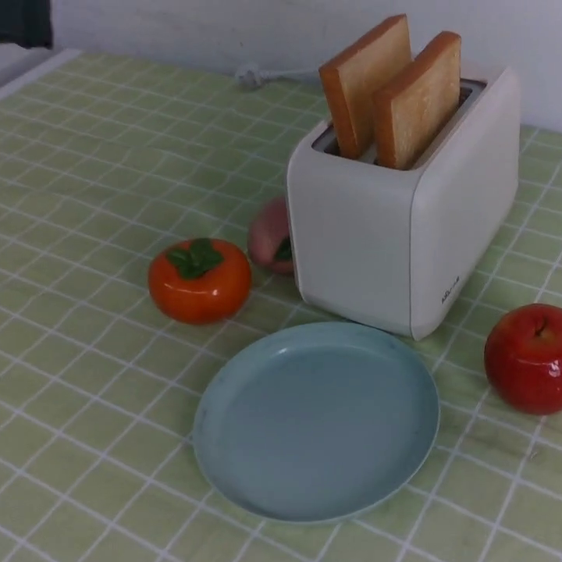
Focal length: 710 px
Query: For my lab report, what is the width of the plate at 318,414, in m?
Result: roughly 0.188 metres
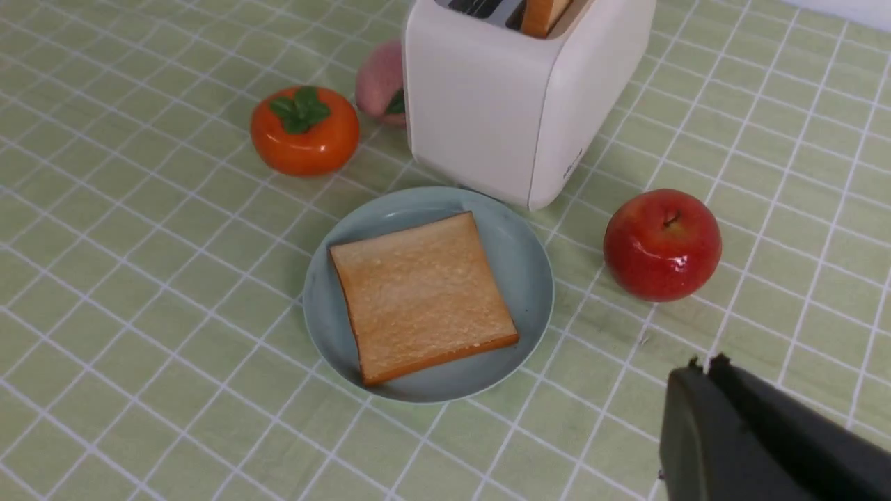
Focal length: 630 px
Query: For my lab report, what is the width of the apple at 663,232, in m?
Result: roughly 0.079 metres
